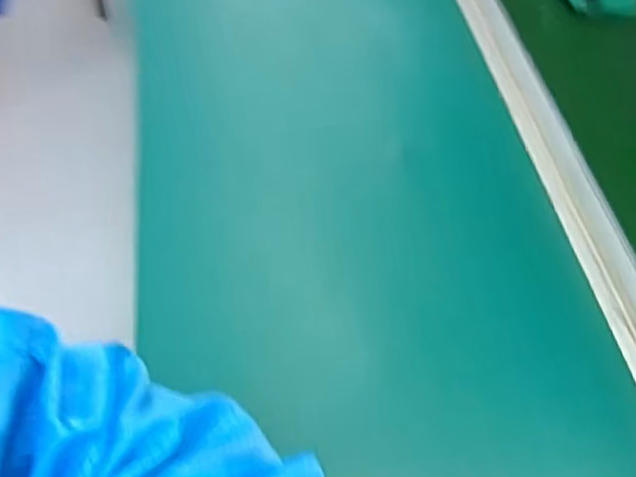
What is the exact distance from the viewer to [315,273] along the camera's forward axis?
2.09 meters

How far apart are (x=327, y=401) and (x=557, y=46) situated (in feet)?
4.73

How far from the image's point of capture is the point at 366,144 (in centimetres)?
203.4

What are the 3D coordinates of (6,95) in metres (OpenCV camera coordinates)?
(-0.833, -0.387, 2.091)

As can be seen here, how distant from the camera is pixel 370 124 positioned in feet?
6.63

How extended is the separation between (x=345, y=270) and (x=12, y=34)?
1088 millimetres

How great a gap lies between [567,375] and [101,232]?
52.24 inches

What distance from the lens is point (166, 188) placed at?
6.962 ft

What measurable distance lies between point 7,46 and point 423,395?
1452 millimetres

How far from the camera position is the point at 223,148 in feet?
6.90

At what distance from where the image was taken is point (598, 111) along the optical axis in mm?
641

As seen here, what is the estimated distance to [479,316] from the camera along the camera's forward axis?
1.95 metres

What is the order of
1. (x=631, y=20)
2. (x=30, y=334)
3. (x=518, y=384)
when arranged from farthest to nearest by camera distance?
1. (x=518, y=384)
2. (x=631, y=20)
3. (x=30, y=334)

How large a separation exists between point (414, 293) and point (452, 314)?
12.1cm

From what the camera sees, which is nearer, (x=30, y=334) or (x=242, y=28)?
(x=30, y=334)

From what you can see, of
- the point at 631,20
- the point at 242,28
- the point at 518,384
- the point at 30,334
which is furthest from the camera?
the point at 242,28

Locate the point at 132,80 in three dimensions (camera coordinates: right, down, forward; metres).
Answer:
(-0.503, -0.437, 2.087)

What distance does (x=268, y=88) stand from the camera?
204.6 centimetres

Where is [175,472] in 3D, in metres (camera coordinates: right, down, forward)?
(-0.064, 0.109, 0.344)

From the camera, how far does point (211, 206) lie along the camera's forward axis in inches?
83.45

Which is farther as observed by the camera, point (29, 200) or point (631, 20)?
point (29, 200)

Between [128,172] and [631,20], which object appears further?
[128,172]

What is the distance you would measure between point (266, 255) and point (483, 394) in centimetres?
72.3
